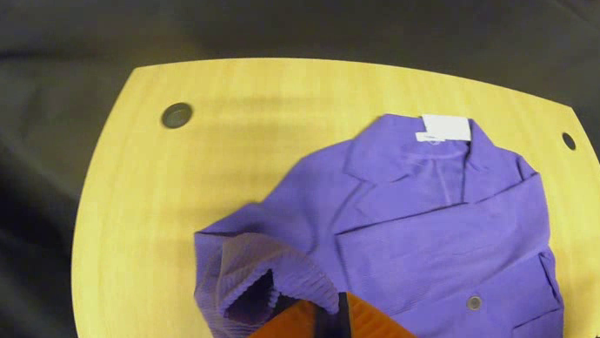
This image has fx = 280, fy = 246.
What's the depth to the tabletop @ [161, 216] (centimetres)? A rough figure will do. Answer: It's roughly 36 cm from the lens.
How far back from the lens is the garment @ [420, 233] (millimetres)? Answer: Estimated at 324 mm.
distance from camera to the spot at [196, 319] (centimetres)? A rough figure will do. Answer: The camera is 28 cm from the spot at [196, 319].
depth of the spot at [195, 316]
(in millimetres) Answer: Roughly 284 mm.
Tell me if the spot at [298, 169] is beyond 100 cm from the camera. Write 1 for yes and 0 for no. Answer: 0
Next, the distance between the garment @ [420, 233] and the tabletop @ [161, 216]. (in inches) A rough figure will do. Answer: Estimated: 14 in.
